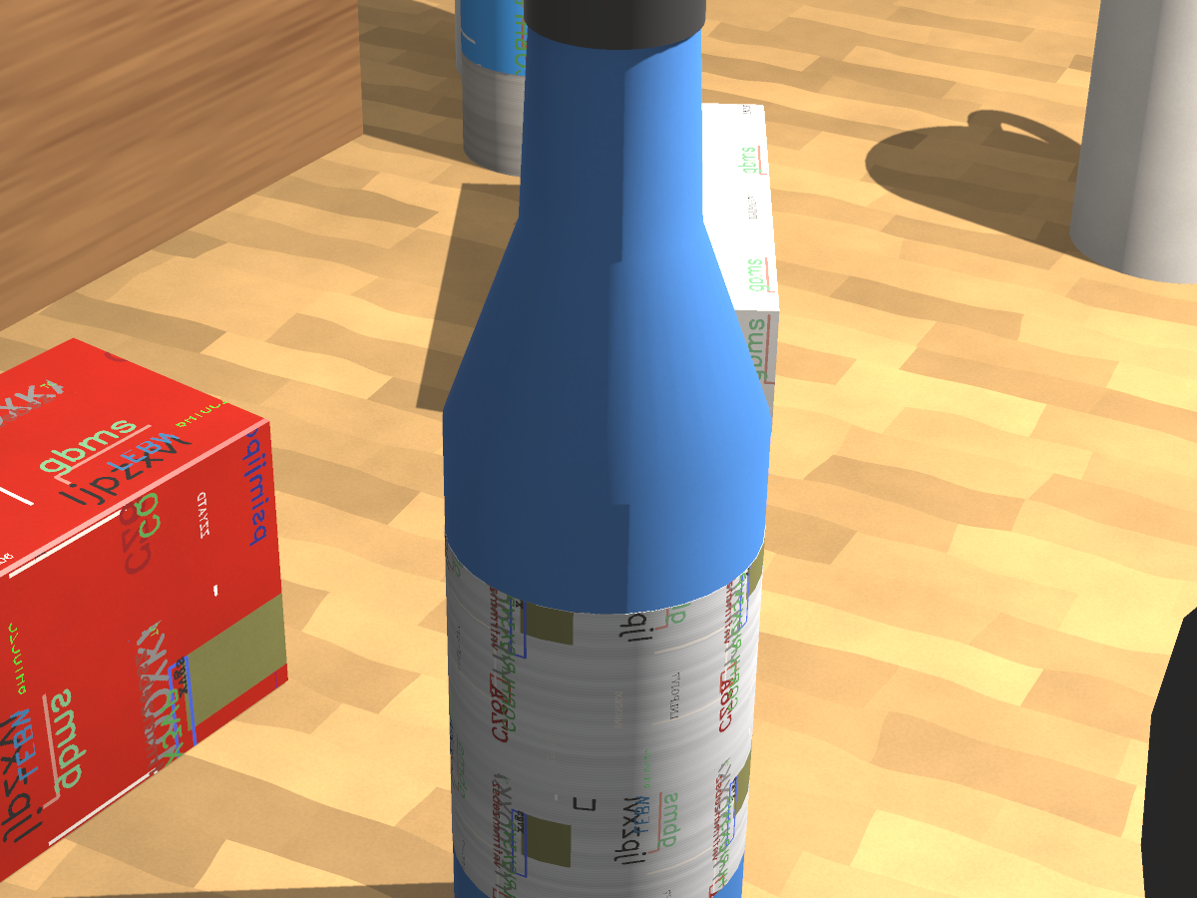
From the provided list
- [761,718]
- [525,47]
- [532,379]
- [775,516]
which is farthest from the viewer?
[525,47]

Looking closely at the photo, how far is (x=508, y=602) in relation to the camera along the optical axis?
0.399 meters

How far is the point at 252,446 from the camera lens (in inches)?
20.59

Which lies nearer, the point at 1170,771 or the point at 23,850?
the point at 1170,771

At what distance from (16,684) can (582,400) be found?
17.1 cm

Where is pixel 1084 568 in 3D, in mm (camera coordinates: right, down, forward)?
(133, 33, 614)

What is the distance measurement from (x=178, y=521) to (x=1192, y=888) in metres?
0.255

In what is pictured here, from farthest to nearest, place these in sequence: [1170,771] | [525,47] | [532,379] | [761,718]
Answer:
1. [525,47]
2. [761,718]
3. [532,379]
4. [1170,771]

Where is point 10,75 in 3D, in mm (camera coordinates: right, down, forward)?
(-182, -116, 693)

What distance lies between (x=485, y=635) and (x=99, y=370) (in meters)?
0.176

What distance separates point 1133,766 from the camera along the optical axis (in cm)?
54.1

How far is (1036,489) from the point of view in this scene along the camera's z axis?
64.9cm

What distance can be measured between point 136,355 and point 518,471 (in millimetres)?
352

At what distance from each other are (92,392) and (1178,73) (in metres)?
0.380

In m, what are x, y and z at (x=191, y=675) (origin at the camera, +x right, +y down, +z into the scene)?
(-0.097, 0.054, 0.532)

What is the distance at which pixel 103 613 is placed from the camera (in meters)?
0.499

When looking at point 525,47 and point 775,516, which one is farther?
point 525,47

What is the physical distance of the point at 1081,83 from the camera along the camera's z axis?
91.8 centimetres

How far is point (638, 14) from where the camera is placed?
35.3 centimetres

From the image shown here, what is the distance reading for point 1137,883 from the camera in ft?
1.659

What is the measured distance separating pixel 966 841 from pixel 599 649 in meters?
0.156

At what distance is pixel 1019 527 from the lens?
2.071 ft

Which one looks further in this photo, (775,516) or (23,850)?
(775,516)
